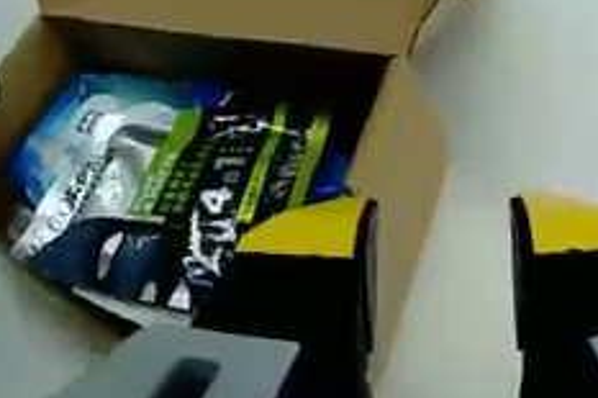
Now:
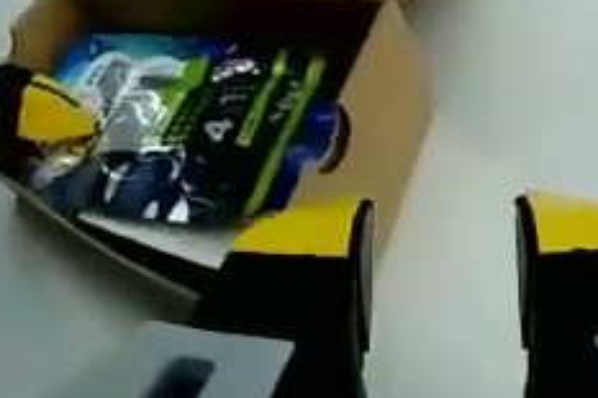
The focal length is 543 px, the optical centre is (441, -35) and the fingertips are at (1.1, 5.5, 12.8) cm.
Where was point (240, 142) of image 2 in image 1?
[240, 217]
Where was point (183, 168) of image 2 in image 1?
[180, 244]
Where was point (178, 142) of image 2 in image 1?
[173, 212]
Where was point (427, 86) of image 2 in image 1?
[442, 138]
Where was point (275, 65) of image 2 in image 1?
[275, 122]
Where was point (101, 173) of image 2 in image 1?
[93, 243]
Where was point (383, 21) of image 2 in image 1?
[391, 82]
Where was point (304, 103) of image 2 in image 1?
[308, 174]
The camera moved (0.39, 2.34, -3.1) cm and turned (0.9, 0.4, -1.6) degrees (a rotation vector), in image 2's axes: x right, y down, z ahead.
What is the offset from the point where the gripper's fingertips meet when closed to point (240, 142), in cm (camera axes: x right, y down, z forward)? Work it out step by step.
Match in image 1: (240, 217)
Lens distortion: too large to triangulate
Estimated depth ≈ 22.3 cm
Right of the camera ≈ -9.0 cm
Down from the camera ≈ 8.0 cm
Offset = (right, down, depth) - fingertips = (-9.0, 8.0, 22.3) - (1.1, 5.5, 12.8) = (-10.1, 2.5, 9.5) cm
Between the fingers? no
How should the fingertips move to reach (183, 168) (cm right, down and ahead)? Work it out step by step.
Match in image 1: (180, 244)
Lens distortion: too large to triangulate
Estimated depth ≈ 21.1 cm
Right of the camera ≈ -11.5 cm
Down from the camera ≈ 9.1 cm
Offset = (right, down, depth) - fingertips = (-11.5, 9.1, 21.1) - (1.1, 5.5, 12.8) = (-12.6, 3.6, 8.3) cm
Between the fingers? no
